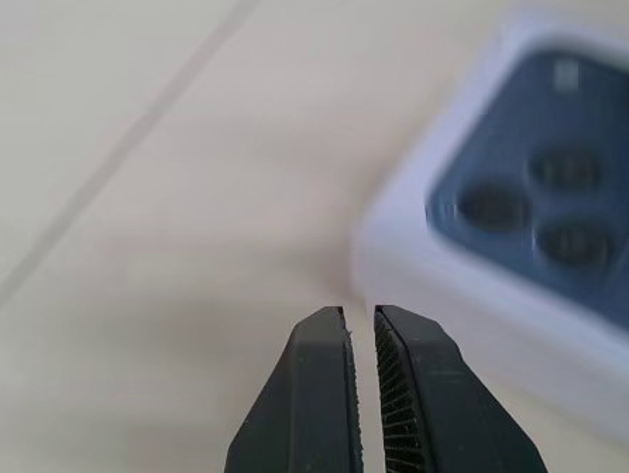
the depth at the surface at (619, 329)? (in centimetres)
Around 12.3 centimetres.

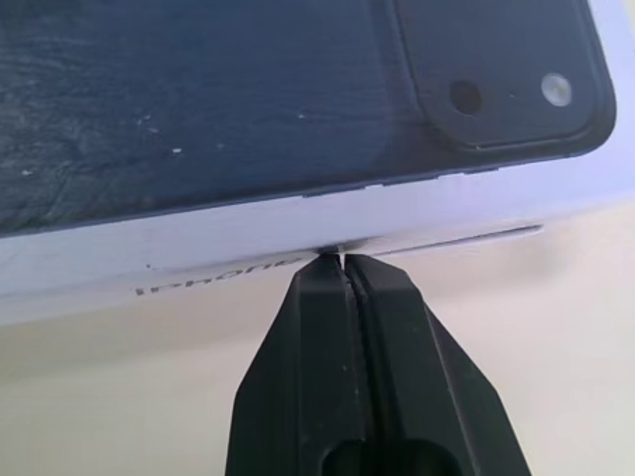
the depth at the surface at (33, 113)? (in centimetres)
Around 8.3 centimetres.

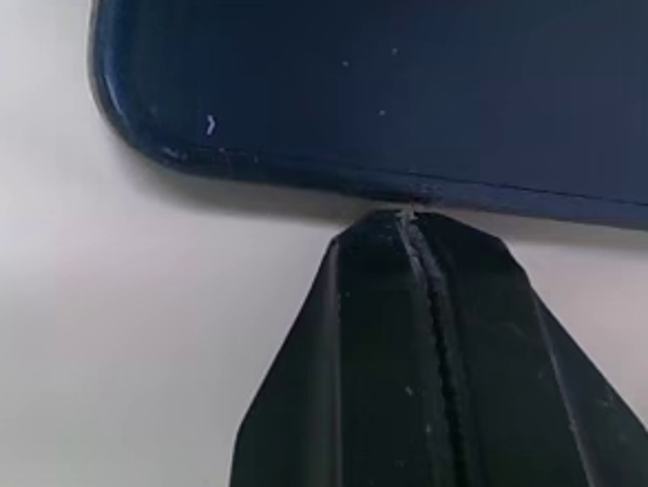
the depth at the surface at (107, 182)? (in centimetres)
Around 9.5 centimetres.

